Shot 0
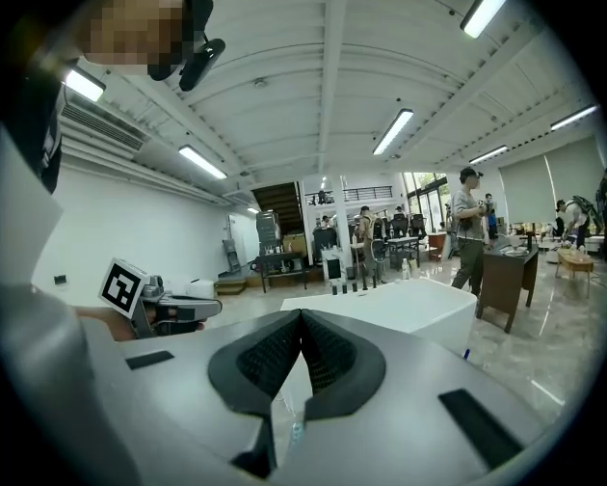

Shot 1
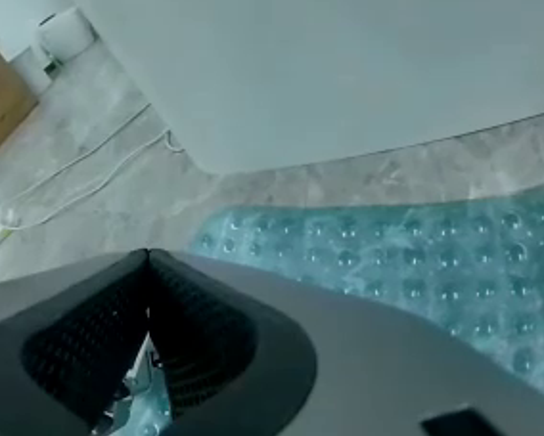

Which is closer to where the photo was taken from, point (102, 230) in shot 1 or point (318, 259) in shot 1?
That would be point (318, 259) in shot 1.

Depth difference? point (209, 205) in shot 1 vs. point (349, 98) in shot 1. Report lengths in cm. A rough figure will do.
That's about 14cm.

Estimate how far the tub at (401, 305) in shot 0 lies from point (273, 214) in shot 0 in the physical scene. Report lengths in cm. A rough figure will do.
About 346cm, straight-line.

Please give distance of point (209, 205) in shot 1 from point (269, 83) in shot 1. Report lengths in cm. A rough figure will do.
Approximately 25cm.

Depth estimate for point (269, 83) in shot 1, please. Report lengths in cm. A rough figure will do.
Maybe 37cm.

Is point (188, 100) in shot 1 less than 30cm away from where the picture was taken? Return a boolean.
false

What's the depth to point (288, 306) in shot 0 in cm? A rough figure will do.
I'd say 123cm.

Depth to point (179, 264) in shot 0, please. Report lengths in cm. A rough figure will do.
About 252cm.

